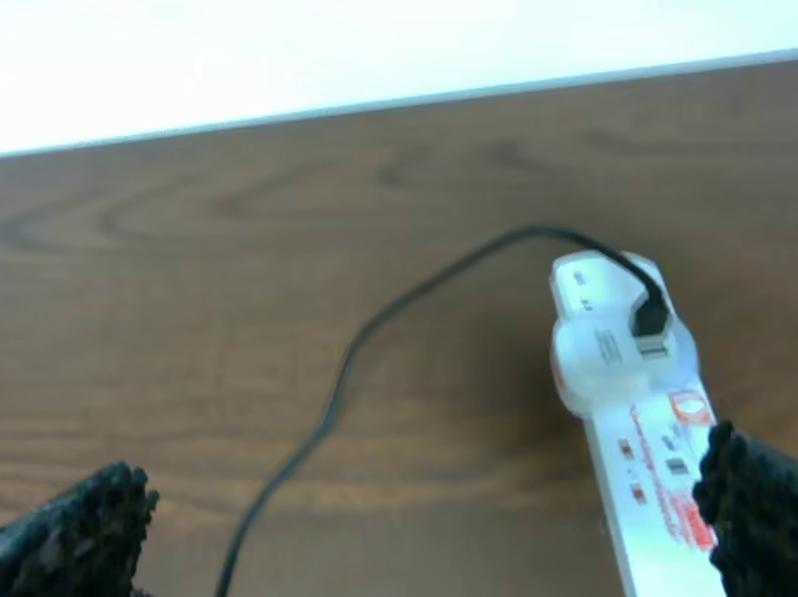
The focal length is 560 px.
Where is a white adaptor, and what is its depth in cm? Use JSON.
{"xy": [631, 387], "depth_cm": 27.4}
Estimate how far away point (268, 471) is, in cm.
33.1
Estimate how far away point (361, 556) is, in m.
0.30
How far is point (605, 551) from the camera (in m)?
0.28
